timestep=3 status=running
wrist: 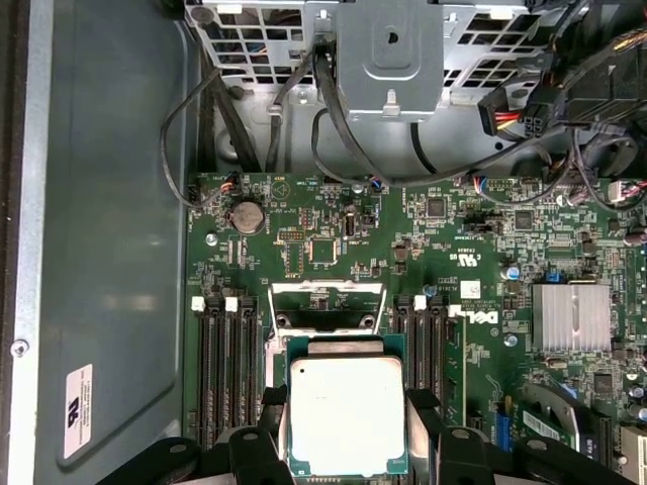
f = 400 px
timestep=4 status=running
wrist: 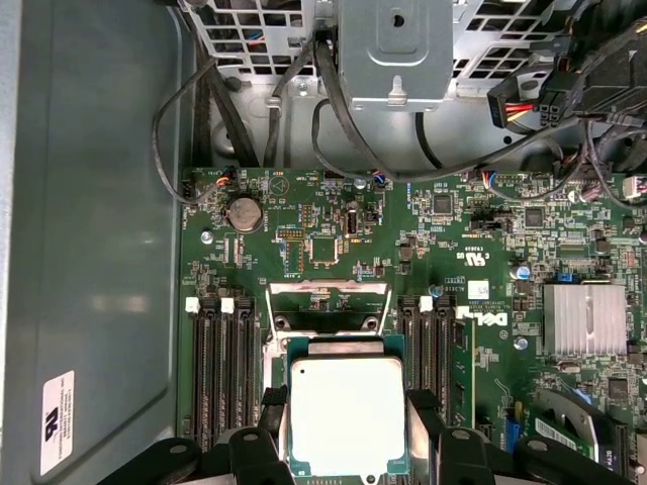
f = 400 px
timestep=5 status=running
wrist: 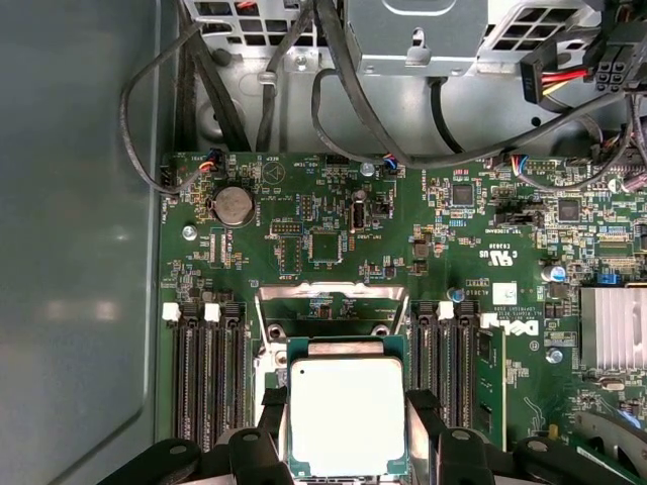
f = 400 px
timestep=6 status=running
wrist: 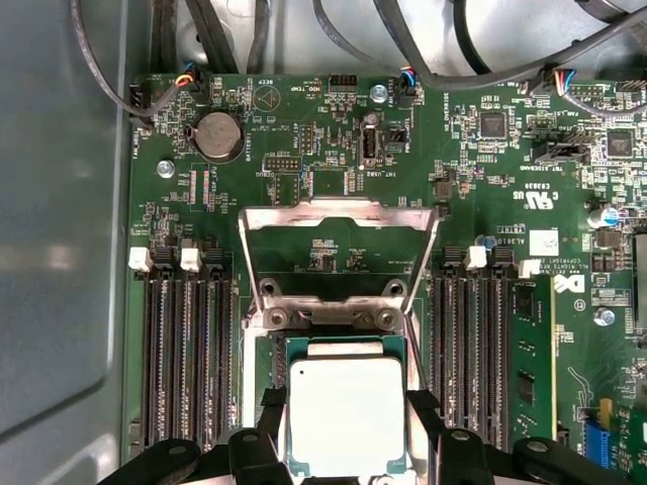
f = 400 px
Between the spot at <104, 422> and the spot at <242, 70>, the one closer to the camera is the spot at <104, 422>.
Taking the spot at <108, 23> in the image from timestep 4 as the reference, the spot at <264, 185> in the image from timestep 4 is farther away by 8.6 centimeters.
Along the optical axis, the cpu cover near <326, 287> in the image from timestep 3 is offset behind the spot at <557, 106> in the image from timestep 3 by 8.2 centimeters.
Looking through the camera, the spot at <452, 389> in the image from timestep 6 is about 17.2 centimeters away.
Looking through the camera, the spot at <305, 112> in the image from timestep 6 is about 18.0 centimeters away.
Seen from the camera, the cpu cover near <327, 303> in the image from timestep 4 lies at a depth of 24.7 centimeters.
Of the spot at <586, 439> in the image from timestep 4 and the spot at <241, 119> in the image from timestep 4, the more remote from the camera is the spot at <241, 119> in the image from timestep 4.
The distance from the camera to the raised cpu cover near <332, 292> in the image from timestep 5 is 21.3 centimeters.
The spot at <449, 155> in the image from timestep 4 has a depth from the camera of 26.6 centimeters.
